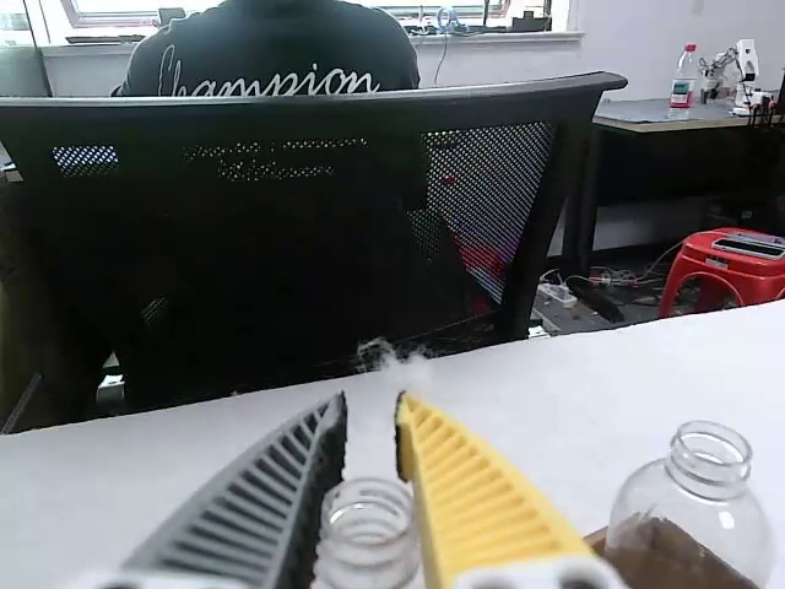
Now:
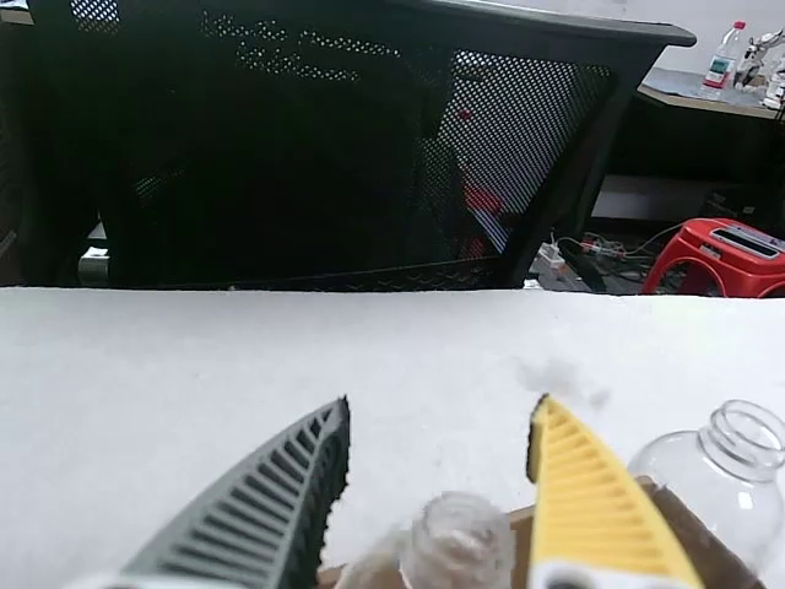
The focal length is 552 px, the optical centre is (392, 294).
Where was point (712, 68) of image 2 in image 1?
[674, 91]
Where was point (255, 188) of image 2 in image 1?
[254, 289]
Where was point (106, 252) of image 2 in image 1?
[121, 377]
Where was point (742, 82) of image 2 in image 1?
[711, 97]
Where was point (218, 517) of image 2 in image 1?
on the gripper
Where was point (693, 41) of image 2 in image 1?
[624, 82]
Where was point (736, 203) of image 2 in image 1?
[733, 210]
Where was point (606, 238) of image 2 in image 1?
[614, 269]
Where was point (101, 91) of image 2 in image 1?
[99, 229]
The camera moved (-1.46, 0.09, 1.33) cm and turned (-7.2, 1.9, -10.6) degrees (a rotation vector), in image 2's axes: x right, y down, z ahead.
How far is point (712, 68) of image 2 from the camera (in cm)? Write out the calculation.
In image 1: (674, 91)
Lens distortion: small
Corrected for the turn = (674, 91) rotated by (7.2, -1.9, 10.6) degrees = (704, 70)
Parallax in x = 704 - 712 = -8 px, too small to triangulate
Depth ≈ 164.8 cm
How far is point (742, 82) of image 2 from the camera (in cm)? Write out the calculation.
In image 1: (711, 97)
Lens distortion: small
Corrected for the turn = (711, 97) rotated by (7.2, -1.9, 10.6) degrees = (739, 84)
Parallax in x = 739 - 742 = -3 px, too small to triangulate
Depth ≈ 187.3 cm
